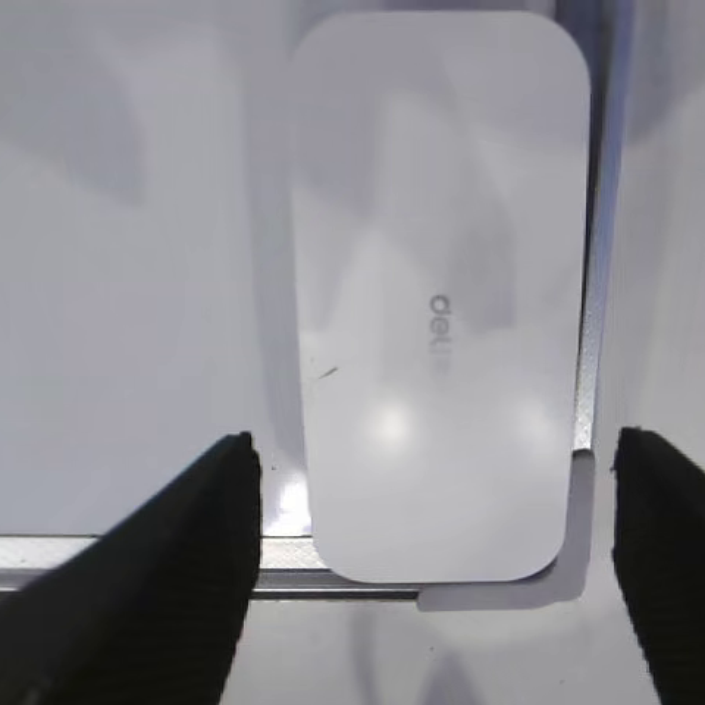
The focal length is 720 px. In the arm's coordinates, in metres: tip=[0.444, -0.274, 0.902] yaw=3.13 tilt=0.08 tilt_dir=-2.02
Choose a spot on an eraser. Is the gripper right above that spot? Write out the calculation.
Eraser: pixel (436, 293)
Going straight down, the gripper lands at: (426, 381)
Gap right in the image ≈ 0.003 m
Gap up in the image ≈ 0.020 m
Image right, in the arm's axes = (cos(yaw), sin(yaw)) = (cos(3.13), sin(3.13)) = (-1.000, 0.012)
Image up, in the arm's axes = (-sin(yaw), cos(yaw)) = (-0.012, -1.000)
Move = gap right × image right + gap up × image up = 0.003 × (-1.000, 0.012) + 0.020 × (-0.012, -1.000) = (-0.003, -0.020) m
Goal = tip + move = (0.444, -0.274) + (-0.003, -0.020) = (0.441, -0.294) m
Length of the move = √((-0.003)² + (-0.020)²) = 0.02022 m
Lined up (within 0.02 m)? 0.02022 ≥ 0.02, so no
